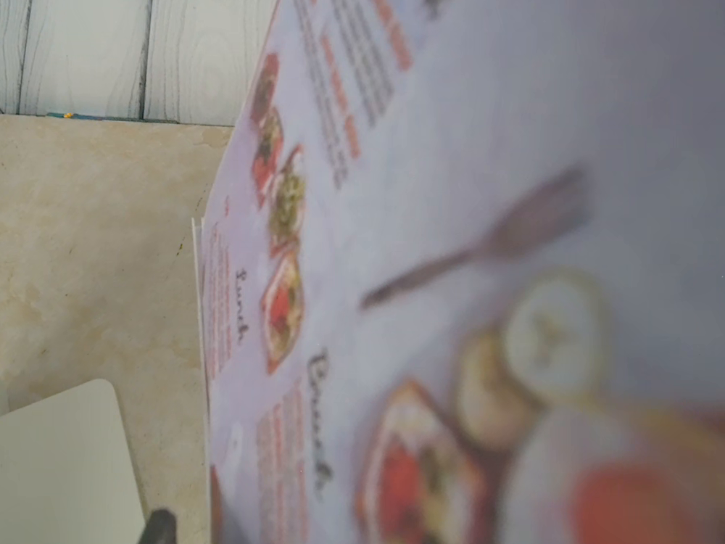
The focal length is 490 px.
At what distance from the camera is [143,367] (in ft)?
1.171

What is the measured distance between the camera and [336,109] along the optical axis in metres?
0.081

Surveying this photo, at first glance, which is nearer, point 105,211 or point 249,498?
point 249,498

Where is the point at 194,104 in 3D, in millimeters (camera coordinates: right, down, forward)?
(-183, -172, 502)

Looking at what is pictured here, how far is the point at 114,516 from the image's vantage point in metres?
0.298

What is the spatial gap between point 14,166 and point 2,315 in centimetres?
20.6

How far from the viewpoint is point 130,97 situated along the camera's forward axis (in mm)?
514

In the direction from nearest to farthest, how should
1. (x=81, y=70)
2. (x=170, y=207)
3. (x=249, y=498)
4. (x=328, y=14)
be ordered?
1. (x=328, y=14)
2. (x=249, y=498)
3. (x=170, y=207)
4. (x=81, y=70)

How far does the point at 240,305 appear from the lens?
132 millimetres

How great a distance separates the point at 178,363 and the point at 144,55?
0.317m

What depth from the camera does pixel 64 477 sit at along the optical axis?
0.305m

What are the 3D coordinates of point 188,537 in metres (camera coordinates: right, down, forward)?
(-0.110, 0.157, 0.300)

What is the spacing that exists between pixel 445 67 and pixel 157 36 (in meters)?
0.489

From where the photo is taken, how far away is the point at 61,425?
32.3cm

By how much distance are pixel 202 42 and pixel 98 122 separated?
0.574 feet

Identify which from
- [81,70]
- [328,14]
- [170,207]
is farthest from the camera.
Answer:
[81,70]

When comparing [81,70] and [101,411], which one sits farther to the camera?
[81,70]

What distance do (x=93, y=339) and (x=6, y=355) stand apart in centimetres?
8.5

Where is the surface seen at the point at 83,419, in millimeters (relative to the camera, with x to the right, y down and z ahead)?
(-204, 104, 327)

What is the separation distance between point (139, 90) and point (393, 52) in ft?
1.748

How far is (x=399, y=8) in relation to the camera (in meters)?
0.068

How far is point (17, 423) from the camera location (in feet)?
1.038
